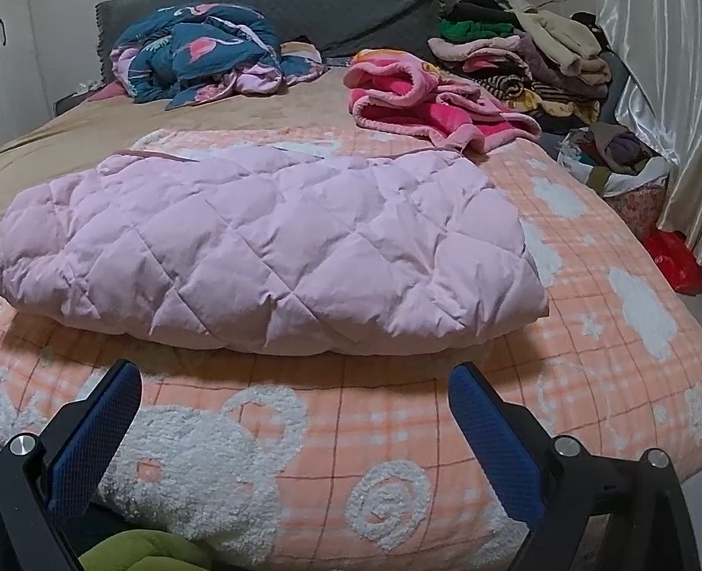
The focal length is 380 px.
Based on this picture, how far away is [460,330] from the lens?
282mm

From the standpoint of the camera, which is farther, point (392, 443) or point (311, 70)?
point (311, 70)

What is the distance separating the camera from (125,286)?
275mm

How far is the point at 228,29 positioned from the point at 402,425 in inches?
65.99

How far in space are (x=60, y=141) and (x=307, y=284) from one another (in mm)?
1274

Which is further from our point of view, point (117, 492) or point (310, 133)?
point (310, 133)

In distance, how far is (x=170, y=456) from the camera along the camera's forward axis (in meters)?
0.261

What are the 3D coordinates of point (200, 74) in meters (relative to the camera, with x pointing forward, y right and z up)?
(1.158, -0.534, 0.778)

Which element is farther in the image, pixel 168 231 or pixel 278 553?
pixel 168 231

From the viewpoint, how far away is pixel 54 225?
1.020ft

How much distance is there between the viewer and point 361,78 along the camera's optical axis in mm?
988

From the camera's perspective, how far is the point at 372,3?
1725 millimetres

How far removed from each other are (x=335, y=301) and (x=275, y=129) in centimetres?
72.9

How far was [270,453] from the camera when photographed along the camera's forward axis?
272 mm

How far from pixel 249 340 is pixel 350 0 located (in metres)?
2.182

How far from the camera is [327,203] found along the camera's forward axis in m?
0.341

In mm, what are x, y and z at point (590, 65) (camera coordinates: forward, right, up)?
(1333, 1214, 1006)

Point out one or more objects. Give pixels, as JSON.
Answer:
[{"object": "pale curtain", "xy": [688, 101]}]
